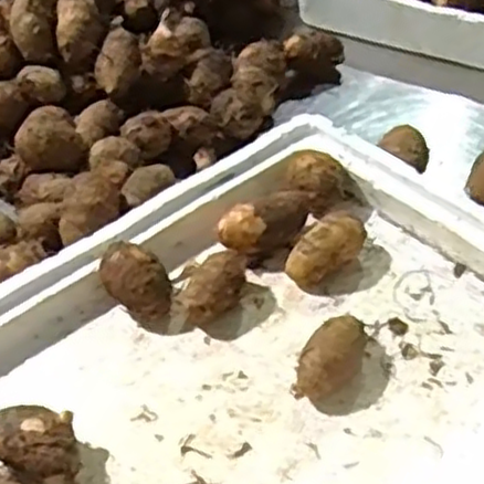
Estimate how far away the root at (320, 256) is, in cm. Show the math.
Endpoints: (288, 276), (361, 221)
Real size: about 6.0 cm
Size in the image = sqrt((361 - 288)^2 + (276 - 221)^2) = 91 px
Focal length: about 800 px
Distance from the camera = focal length * real size / size in the image = 800 * 6.0 / 91 = 52.7 cm
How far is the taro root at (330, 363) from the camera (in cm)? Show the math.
Endpoints: (350, 314), (296, 398)
Real size: about 5.7 cm
Size in the image = sqrt((350 - 296)^2 + (398 - 314)^2) = 100 px
Distance from the camera = focal length * real size / size in the image = 800 * 5.7 / 100 = 45.6 cm
